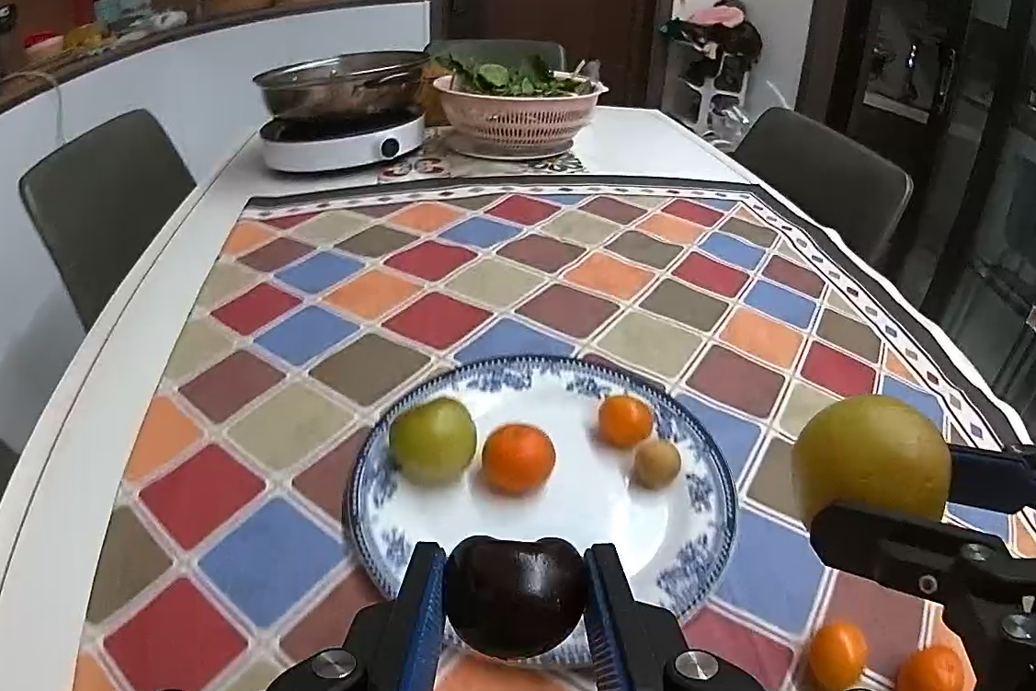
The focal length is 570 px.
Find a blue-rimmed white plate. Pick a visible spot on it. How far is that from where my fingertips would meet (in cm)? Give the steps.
Where the fingertips would meet: pixel (512, 564), depth ~ 13.1 cm
Blue-rimmed white plate: pixel (670, 536), depth ~ 29.7 cm
Ahead = object depth - fingertip depth = 29.7 - 13.1 = 16.6 cm
Right of the fingertips ~ 8.6 cm
Down from the fingertips ~ 3.1 cm
Straight-line distance = sqrt(ahead**2 + right**2 + down**2) = sqrt(16.6**2 + 8.6**2 + 3.1**2) = 19.0 cm
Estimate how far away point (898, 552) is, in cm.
10.8
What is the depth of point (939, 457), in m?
0.12
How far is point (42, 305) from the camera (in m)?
0.85
